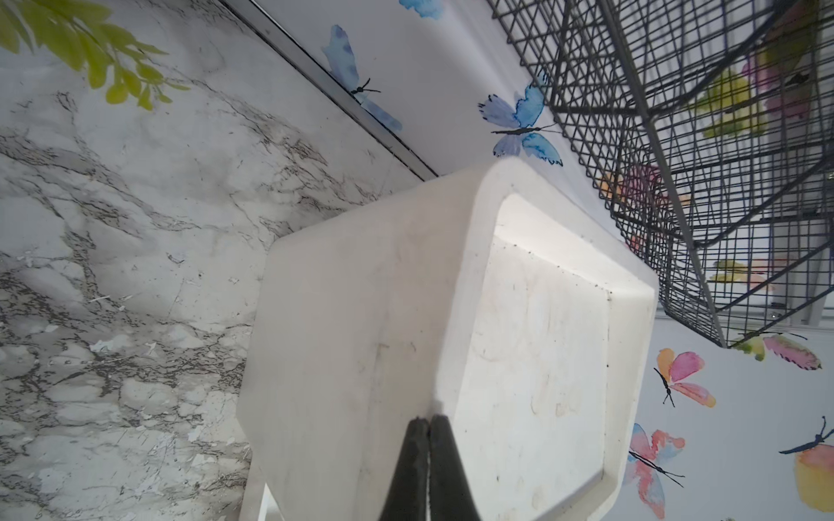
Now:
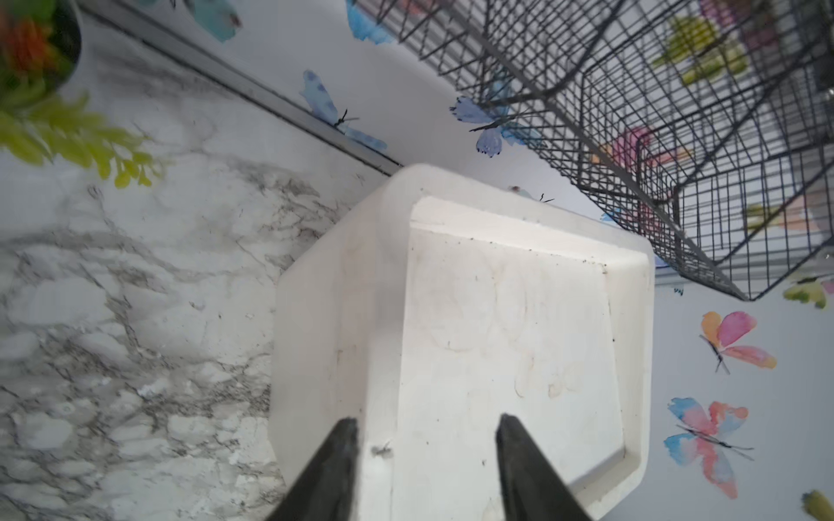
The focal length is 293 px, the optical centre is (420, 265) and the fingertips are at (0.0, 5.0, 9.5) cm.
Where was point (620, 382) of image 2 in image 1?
[612, 407]
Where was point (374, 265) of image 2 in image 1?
[455, 259]
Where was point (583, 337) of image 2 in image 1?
[590, 359]
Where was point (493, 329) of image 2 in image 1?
[521, 342]
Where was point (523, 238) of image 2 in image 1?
[563, 251]
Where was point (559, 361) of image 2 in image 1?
[567, 381]
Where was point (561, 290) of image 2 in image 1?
[577, 311]
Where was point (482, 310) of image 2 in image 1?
[515, 321]
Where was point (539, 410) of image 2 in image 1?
[547, 428]
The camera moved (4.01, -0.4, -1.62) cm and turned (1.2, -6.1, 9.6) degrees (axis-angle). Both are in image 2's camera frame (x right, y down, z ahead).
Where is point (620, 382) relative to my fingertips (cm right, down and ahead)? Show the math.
In image 1: (612, 407)
Lens distortion: small
Without the rotation = (612, 407) rotated by (-1.2, 6.1, -9.6) degrees = (687, 387)
Parallax in x = 687 - 620 = 67 px
Pixels from centre = 687 - 420 = 267 px
Depth = (focal length * move right - pixels from centre * move ahead) / parallax = (293 * 4.01 - 267 * (-1.62)) / 67 = (1174.93 - (-432.54)) / 67 = 1607.47 / 67 = 24.0 cm
Right of the camera: about 16.5 cm
Down from the camera: about 8.9 cm
From the fingertips = (right, down, depth) - fingertips = (16.5, 8.9, 24.0) - (0.0, 5.0, 9.5) = (16.5, 3.9, 14.5) cm
Between the fingers? no
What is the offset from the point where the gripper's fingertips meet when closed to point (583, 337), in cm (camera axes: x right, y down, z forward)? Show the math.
In image 1: (590, 359)
Lens distortion: small
Without the rotation = (590, 359) rotated by (-1.2, 6.1, -9.6) degrees = (651, 338)
Parallax in x = 651 - 583 = 68 px
Pixels from centre = 651 - 420 = 231 px
Depth = (focal length * move right - pixels from centre * move ahead) / parallax = (293 * 4.01 - 231 * (-1.62)) / 68 = (1174.93 - (-374.22)) / 68 = 1549.15 / 68 = 22.8 cm
Right of the camera: about 12.6 cm
Down from the camera: about 5.2 cm
From the fingertips = (right, down, depth) - fingertips = (12.6, 5.2, 22.8) - (0.0, 5.0, 9.5) = (12.6, 0.2, 13.3) cm
Between the fingers? no
